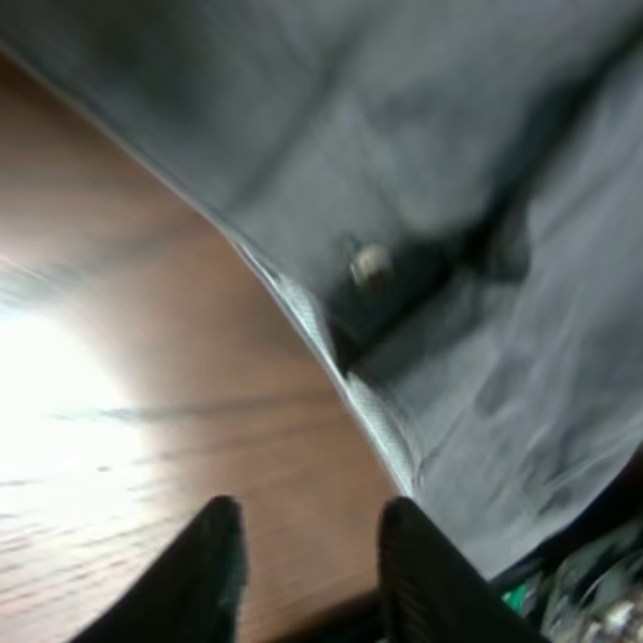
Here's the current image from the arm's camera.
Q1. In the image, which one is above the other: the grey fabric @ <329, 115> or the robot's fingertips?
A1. the grey fabric @ <329, 115>

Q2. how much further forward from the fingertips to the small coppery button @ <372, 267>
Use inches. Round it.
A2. 5 in

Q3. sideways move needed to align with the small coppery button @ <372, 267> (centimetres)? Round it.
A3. right: 2 cm

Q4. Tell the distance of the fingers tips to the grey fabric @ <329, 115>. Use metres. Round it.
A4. 0.12 m

